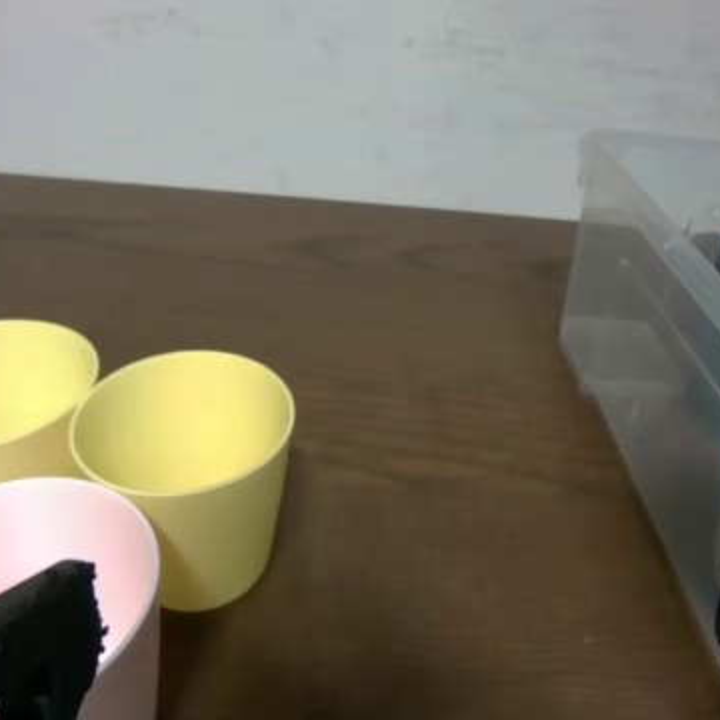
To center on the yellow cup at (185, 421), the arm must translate left.
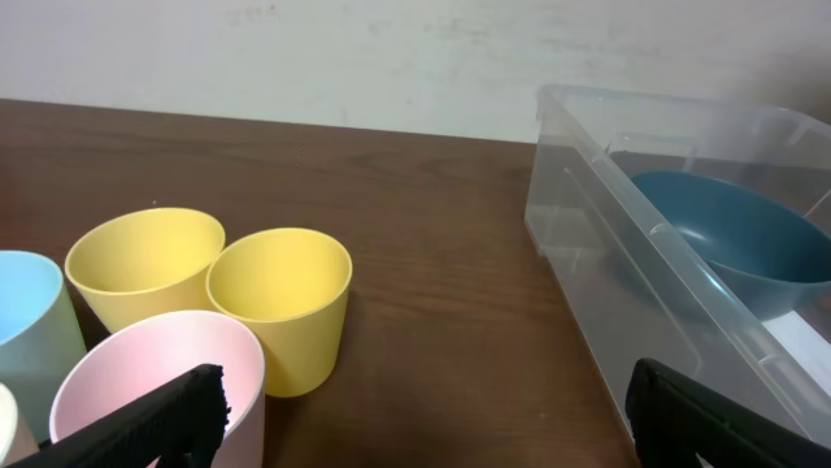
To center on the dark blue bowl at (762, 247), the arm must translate right.
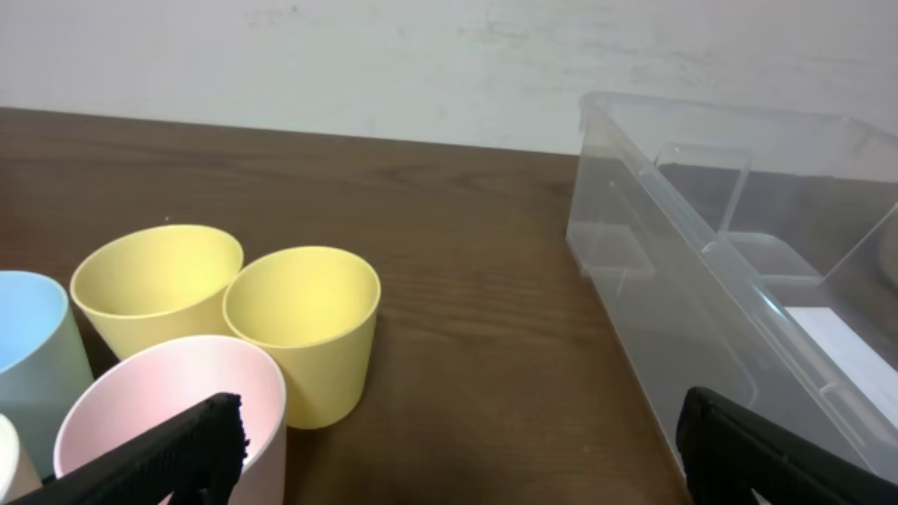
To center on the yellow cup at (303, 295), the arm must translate left.
